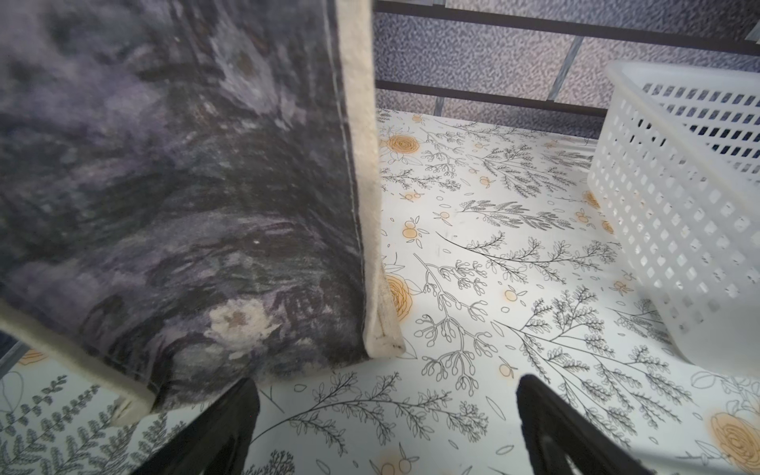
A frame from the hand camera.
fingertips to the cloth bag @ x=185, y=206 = 106 millimeters
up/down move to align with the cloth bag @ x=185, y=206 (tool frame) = up: 48 millimeters
